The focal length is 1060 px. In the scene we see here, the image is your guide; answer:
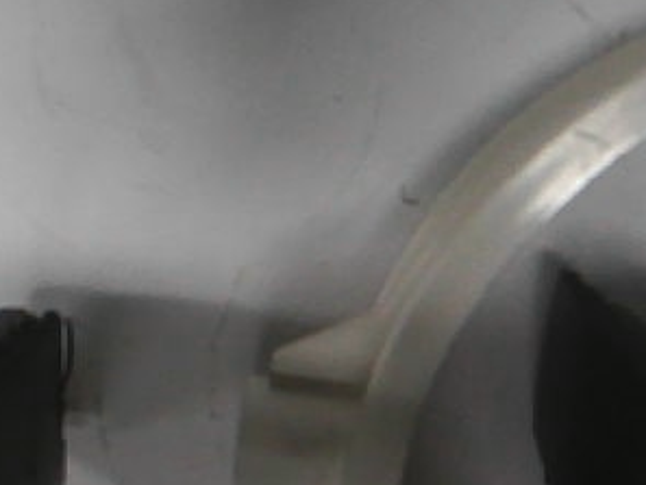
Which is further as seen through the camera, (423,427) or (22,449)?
(423,427)

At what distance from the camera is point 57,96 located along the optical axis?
12.6cm

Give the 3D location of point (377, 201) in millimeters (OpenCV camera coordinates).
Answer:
(7, -5, 128)

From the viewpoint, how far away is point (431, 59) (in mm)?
124

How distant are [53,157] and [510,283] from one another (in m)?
0.057

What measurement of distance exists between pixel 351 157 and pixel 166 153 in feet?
0.073

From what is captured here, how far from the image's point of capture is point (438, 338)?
12.1 centimetres

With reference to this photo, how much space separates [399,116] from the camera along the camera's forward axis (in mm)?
126

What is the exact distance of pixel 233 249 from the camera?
0.424 feet

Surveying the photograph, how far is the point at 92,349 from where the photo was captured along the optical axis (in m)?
0.132

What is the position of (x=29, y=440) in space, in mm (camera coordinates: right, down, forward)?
(-30, 20, 110)

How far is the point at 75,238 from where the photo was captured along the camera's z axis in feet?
0.423

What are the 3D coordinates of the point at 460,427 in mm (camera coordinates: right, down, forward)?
(17, 22, 133)

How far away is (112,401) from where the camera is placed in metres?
0.133

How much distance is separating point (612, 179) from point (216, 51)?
49 mm

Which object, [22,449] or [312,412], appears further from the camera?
[312,412]

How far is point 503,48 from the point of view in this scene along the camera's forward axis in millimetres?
124

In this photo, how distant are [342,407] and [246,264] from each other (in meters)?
0.020
